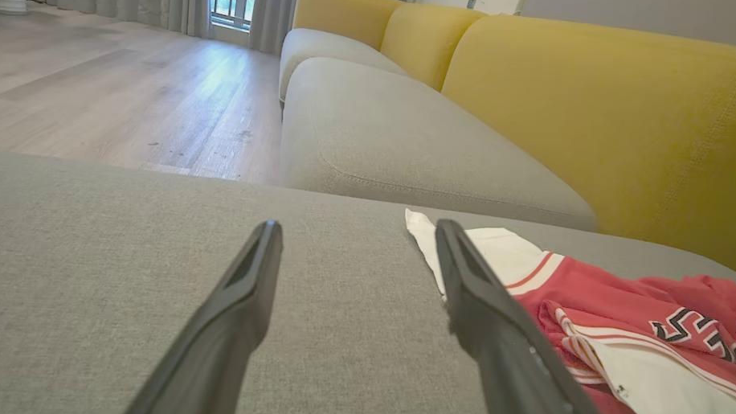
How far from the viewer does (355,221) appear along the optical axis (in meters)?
0.37

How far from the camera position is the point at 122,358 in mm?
183

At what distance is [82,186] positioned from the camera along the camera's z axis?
1.022ft

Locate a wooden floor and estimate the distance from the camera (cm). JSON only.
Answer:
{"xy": [42, 79], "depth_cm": 145.8}

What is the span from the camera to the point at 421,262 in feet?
1.05

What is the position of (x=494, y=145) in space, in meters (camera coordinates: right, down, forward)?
(0.282, -0.139, 0.882)

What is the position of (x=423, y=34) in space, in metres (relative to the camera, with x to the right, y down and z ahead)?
(0.269, -0.834, 1.881)

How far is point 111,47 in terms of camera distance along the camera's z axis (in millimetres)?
2178

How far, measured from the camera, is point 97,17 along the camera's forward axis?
9.408ft

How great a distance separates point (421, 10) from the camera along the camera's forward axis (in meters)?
2.05

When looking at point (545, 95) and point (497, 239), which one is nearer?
point (497, 239)

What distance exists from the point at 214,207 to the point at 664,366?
33.5cm

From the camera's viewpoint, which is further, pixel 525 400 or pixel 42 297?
pixel 42 297

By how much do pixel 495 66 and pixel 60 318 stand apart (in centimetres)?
132.7

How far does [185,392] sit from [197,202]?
29.3cm

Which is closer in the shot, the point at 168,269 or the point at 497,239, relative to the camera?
the point at 168,269

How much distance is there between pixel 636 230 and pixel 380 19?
2263 mm

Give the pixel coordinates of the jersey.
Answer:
(645, 329)

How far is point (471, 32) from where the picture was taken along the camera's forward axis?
148.2cm
